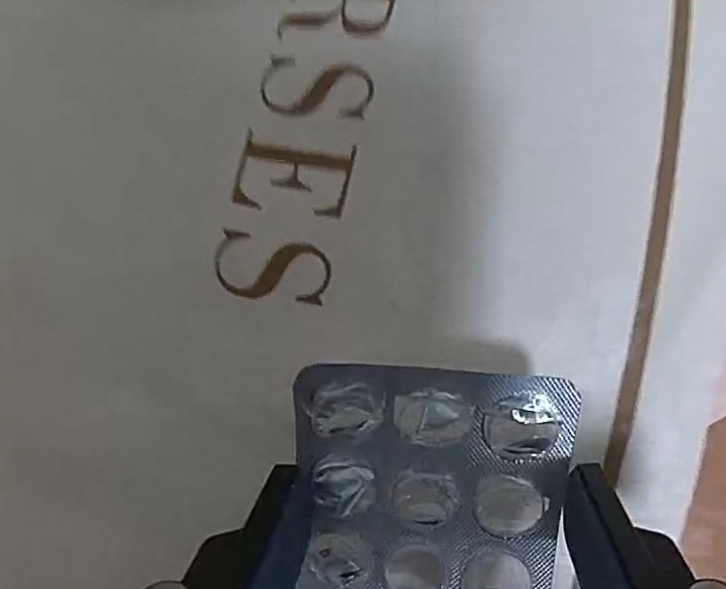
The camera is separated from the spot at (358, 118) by 15.1cm.
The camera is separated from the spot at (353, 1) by 15.4cm.
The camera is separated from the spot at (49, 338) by 15.1cm.
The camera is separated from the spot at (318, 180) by 15.1cm.
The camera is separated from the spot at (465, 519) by 11.0cm.
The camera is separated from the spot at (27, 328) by 15.1cm.
